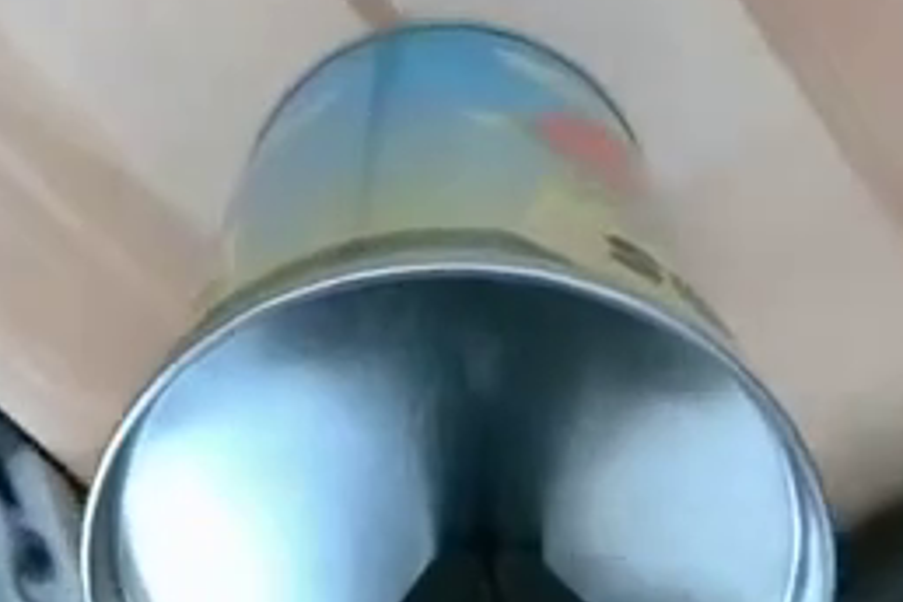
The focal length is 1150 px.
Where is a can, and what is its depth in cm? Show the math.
Location: (453, 376)
Endpoints: (117, 430), (743, 364)
Span in pixels = √((743 - 117)² + (430 - 364)²) = 629 px
Physical span ≈ 5.8 cm
Depth = focal length × physical span / span in pixels = 1150 × 5.8 / 629 = 10.6 cm
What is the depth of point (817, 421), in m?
0.193
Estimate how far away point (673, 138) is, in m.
0.173
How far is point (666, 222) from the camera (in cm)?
17.7
